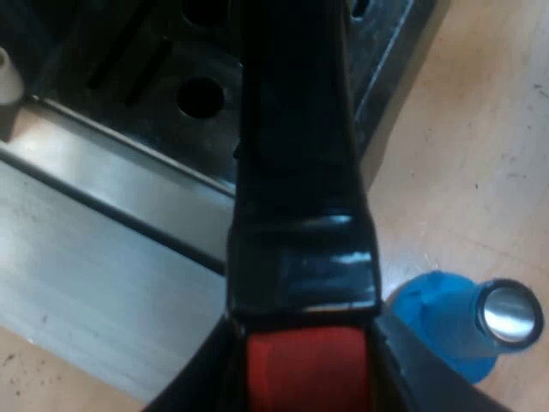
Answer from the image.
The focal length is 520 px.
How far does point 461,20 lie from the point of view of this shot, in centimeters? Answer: Around 29.0 cm.
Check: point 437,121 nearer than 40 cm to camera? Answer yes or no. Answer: Yes
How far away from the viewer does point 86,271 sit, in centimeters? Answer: I'd estimate 19.2 cm.
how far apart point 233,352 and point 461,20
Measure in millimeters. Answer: About 260 mm.
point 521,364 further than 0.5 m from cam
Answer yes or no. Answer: No
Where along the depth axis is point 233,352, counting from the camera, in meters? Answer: About 0.094 m from the camera.
